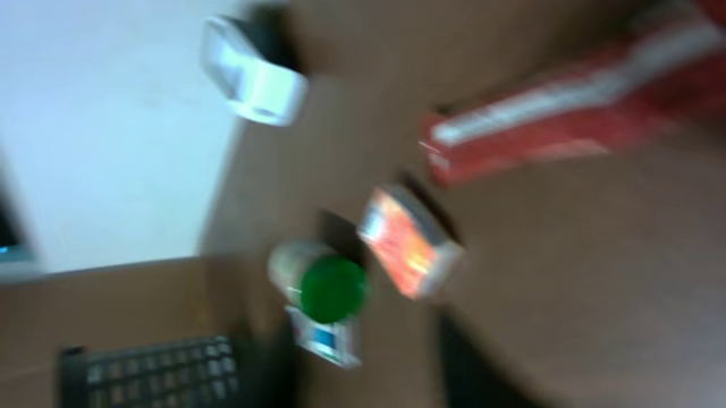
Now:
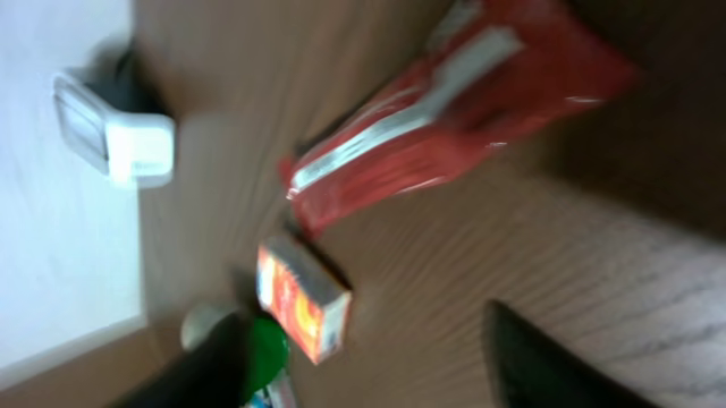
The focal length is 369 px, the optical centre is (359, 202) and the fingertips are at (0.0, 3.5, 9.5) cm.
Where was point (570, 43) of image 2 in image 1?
out of view
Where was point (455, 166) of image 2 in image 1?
[627, 139]
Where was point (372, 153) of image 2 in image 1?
[536, 120]
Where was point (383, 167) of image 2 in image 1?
[542, 134]
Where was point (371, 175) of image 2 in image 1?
[525, 139]
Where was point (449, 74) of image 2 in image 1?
[650, 55]
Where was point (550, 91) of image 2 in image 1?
out of view
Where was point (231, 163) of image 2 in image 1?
[358, 118]
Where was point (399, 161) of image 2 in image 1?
[562, 130]
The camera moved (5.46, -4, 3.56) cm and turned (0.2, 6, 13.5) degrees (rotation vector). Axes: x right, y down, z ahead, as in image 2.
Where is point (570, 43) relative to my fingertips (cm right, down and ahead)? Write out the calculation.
In image 1: out of view, so can't triangulate
Depth by eye ~ 10.8 cm
Right of the camera = (x - centre x) * depth / focal length = (570 - 359) * 10.8 / 369 = 6.2 cm
Down from the camera = (y - centre y) * depth / focal length = (43 - 202) * 10.8 / 369 = -4.7 cm
From the fingertips = (right, down, depth) - fingertips = (6.2, -4.7, 10.8) - (0.0, 3.5, 9.5) = (6.2, -8.2, 1.3) cm
Would the fingertips close on that exact spot? no
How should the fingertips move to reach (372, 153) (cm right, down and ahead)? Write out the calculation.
In image 1: (536, 120)
Lens distortion: small
With the camera's turn undone = (536, 120) rotated by (-0.2, -6, -13.5) degrees = (468, 92)
Parallax in x = 468 - 372 = 96 px
Pixels from centre = 468 - 359 = 109 px
Depth = (focal length * move right - pixels from centre * move ahead) / parallax = (369 * 5.46 - 109 * 3.56) / 96 = (2014.74 - 388.04) / 96 = 1626.7 / 96 = 16.9 cm
Right of the camera = (x - centre x) * depth / focal length = (372 - 359) * 16.9 / 369 = 0.6 cm
Down from the camera = (y - centre y) * depth / focal length = (153 - 202) * 16.9 / 369 = -2.2 cm
From the fingertips = (right, down, depth) - fingertips = (0.6, -2.2, 16.9) - (0.0, 3.5, 9.5) = (0.6, -5.7, 7.4) cm
Would the fingertips close on that exact spot? no
